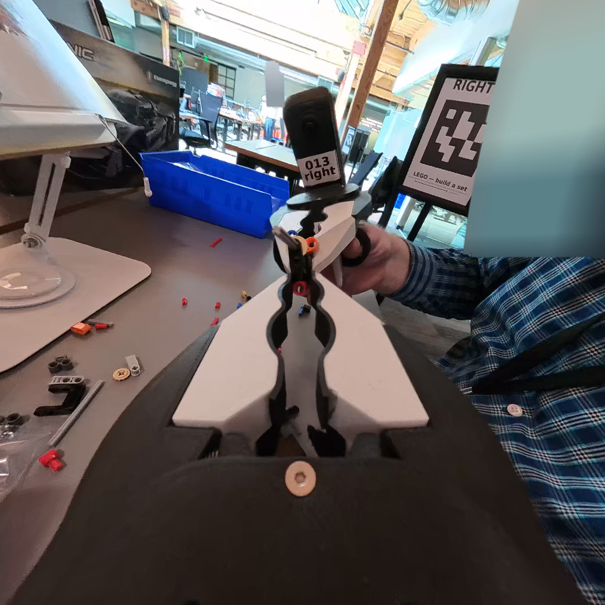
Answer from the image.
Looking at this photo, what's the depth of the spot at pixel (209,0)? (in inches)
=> Roughly 181.4 in
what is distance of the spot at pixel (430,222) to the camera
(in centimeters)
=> Roughly 433.1 cm
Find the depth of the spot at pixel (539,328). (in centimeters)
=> Roughly 23.4 cm
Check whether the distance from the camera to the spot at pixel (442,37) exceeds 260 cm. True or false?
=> True
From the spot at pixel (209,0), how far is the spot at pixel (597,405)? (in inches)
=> Roughly 289.6 in
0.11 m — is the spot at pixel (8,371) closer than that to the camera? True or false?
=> False
